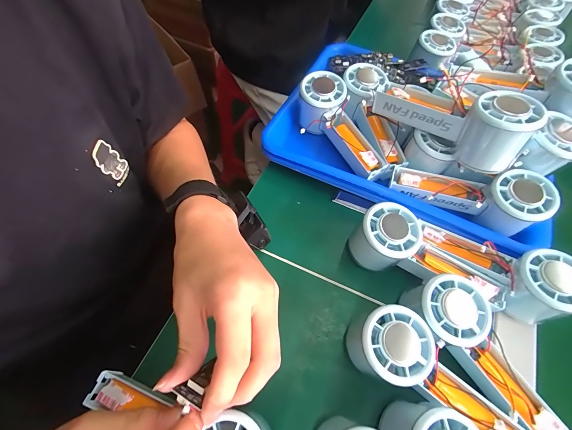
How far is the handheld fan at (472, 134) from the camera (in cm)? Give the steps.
Endpoints: (373, 112), (546, 109)
True size ≈ 18.0 cm
Size in pixels = √((546 - 373)² + (112 - 109)²) = 173 px
Focal length ≈ 290 px
Distance = focal length · true size / size in pixels = 290 · 18.0 / 173 = 30.2 cm
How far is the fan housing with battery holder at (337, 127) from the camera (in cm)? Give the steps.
Endpoints: (313, 72), (372, 180)
True size ≈ 15.4 cm
Size in pixels = √((372 - 313)² + (180 - 72)²) = 123 px
Distance = focal length · true size / size in pixels = 290 · 15.4 / 123 = 36.3 cm
